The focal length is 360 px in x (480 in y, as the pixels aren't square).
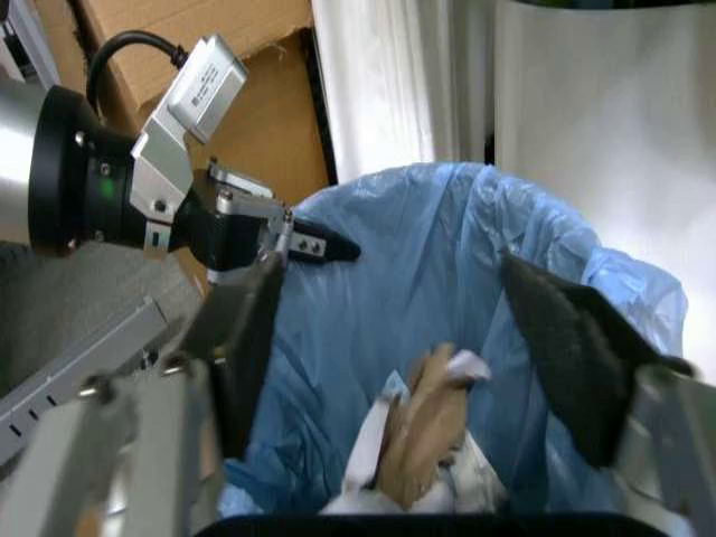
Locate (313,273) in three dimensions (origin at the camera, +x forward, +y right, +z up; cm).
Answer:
(27.0, -3.0, -0.2)

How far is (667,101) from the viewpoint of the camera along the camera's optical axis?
1.013 feet

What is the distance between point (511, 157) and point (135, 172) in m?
0.446

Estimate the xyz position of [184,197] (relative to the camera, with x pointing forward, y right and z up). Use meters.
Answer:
(0.188, -0.089, 0.028)

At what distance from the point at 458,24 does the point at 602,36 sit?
392mm

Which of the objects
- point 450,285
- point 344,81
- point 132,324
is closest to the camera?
point 450,285

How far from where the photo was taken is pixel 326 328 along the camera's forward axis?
28.3 centimetres

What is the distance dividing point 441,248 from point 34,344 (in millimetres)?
1100

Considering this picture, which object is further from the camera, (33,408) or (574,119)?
(33,408)

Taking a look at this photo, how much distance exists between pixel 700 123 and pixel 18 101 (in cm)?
47.3

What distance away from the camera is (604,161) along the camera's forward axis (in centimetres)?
36.3

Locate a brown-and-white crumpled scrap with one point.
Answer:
[431, 430]

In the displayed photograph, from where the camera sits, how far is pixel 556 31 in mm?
352

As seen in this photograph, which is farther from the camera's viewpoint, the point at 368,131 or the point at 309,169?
the point at 309,169

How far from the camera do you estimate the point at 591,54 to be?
0.333m

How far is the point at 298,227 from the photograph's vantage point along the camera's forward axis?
240 millimetres

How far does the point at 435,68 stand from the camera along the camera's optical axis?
23.54 inches

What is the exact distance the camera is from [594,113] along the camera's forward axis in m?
0.352
